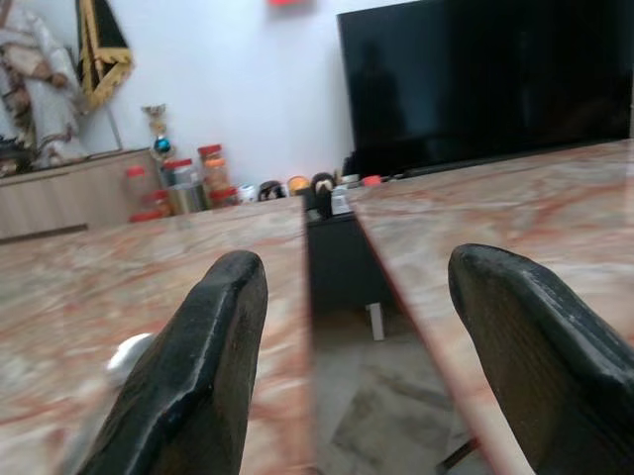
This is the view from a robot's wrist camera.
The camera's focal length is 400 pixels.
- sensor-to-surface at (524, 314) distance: 6.9cm.
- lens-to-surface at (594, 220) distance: 51.6cm.
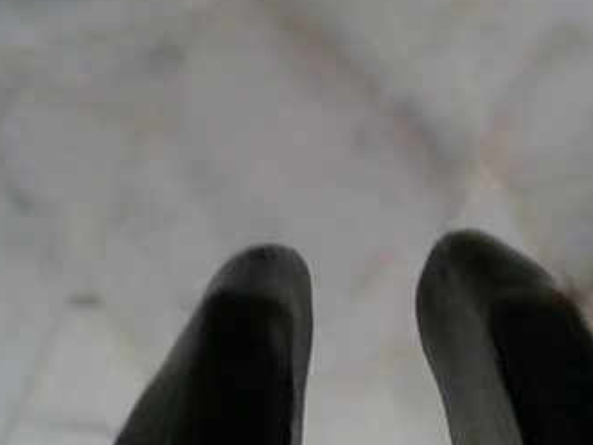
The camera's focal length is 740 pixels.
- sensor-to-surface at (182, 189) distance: 78.1cm.
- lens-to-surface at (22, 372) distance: 80.1cm.
